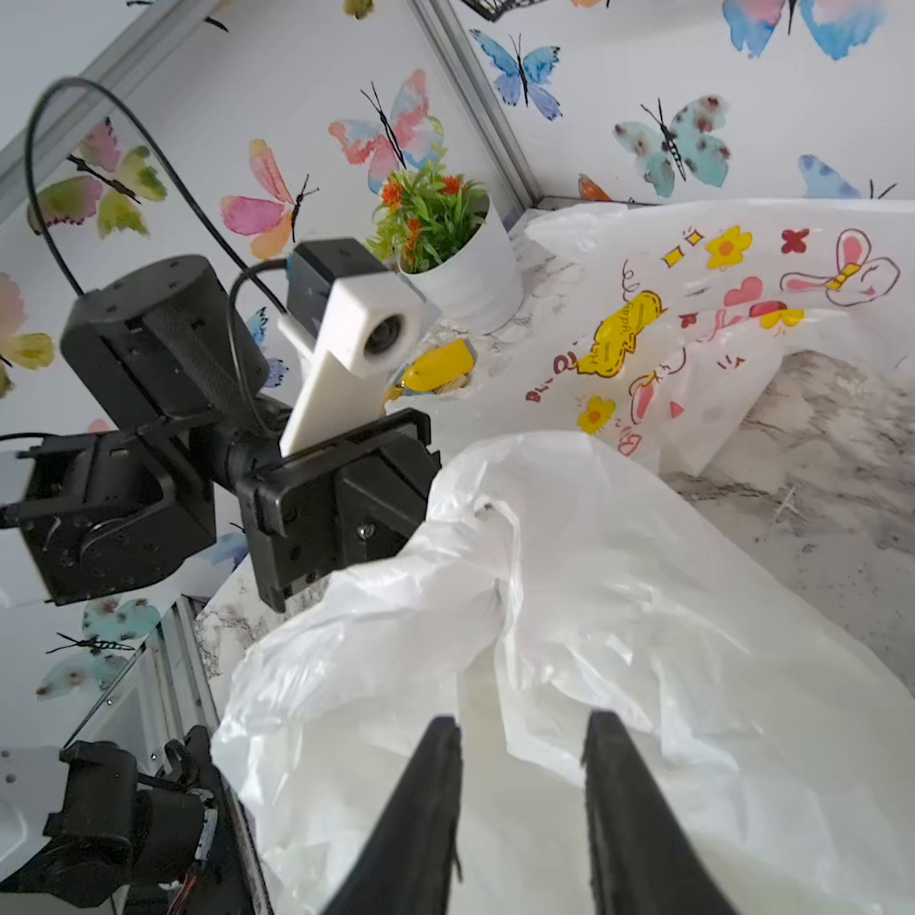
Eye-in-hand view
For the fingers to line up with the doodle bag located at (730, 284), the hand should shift 0.175 meters right.
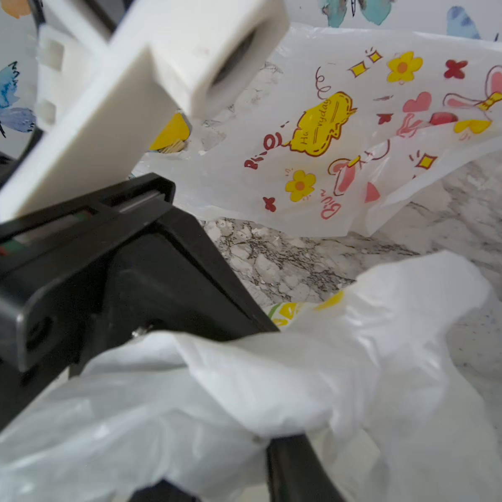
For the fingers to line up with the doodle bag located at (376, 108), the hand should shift 0.155 meters right.
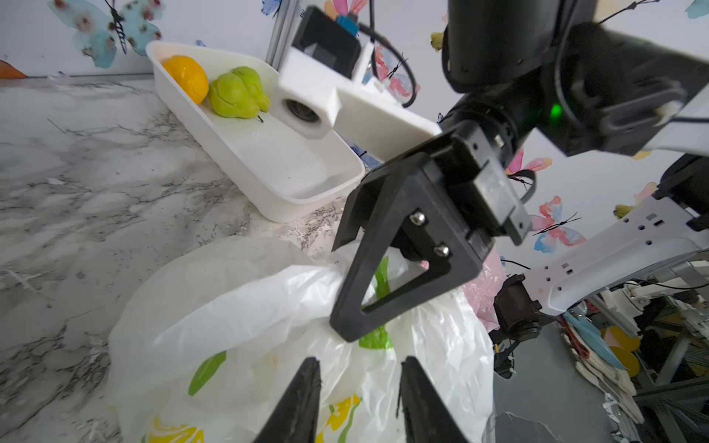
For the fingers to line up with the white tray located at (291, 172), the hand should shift 0.129 meters left.
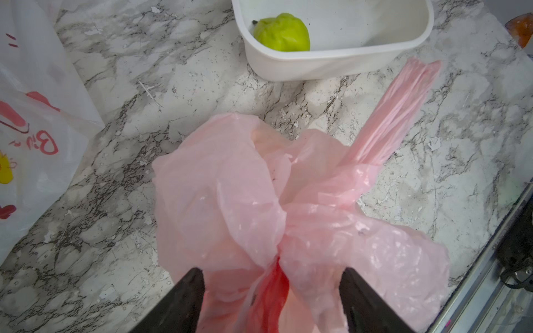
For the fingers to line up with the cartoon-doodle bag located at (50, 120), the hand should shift 0.221 meters left.
